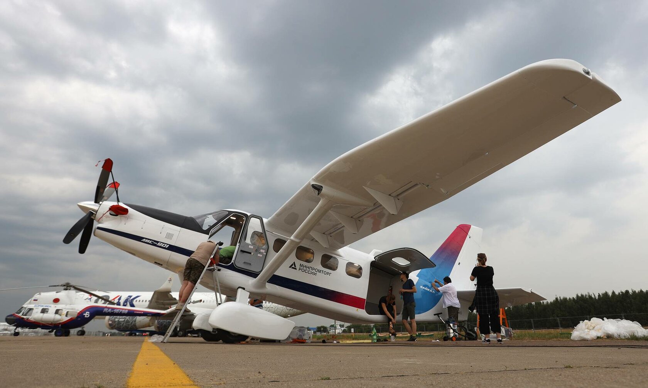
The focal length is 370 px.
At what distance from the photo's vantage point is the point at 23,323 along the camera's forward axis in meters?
22.4

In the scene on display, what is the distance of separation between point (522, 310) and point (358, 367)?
184 ft

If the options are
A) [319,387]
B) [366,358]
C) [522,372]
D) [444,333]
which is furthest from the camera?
[444,333]

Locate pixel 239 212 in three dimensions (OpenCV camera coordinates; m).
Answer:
(-1.82, 0.39, 7.88)

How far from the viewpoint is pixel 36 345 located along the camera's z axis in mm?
5918

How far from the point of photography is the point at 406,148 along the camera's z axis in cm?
521

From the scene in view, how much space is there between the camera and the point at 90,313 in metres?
22.2

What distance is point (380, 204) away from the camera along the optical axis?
662 cm

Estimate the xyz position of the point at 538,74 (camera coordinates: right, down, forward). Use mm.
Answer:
(2391, -1336, 4086)

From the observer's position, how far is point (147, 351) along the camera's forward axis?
4.00 meters

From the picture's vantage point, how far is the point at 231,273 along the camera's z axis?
734 centimetres

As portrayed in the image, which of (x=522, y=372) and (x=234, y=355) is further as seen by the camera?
(x=234, y=355)

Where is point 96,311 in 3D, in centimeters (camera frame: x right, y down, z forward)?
(-1365, 707, 2198)

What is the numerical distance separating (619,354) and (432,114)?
3.08m

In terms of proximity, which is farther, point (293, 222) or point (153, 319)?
point (153, 319)

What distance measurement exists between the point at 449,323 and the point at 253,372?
8737 millimetres

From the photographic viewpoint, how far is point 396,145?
17.0ft

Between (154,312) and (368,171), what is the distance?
19149 millimetres

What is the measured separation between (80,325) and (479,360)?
26.5m

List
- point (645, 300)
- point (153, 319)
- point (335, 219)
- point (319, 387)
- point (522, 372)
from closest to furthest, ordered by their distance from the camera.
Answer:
point (319, 387) → point (522, 372) → point (335, 219) → point (153, 319) → point (645, 300)

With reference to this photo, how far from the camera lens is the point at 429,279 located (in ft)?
35.8

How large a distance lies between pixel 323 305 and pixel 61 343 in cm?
515

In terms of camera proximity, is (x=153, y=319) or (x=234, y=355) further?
(x=153, y=319)
